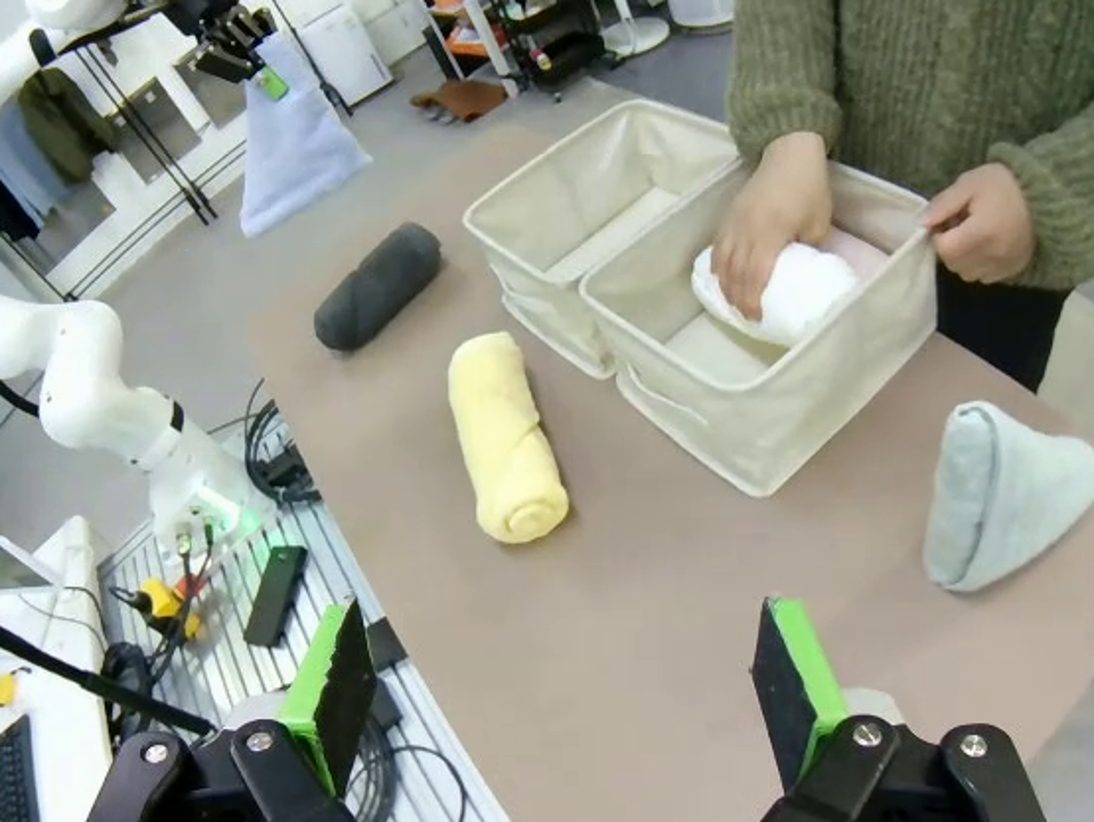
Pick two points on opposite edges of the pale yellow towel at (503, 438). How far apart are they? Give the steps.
Real size ≈ 7.7 cm
Opposite edges: (463, 451), (539, 427)
Size in pixels = √((539 - 463)² + (451 - 427)²) = 80 px
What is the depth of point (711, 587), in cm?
58.7
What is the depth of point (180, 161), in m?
3.608
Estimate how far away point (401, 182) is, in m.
3.030
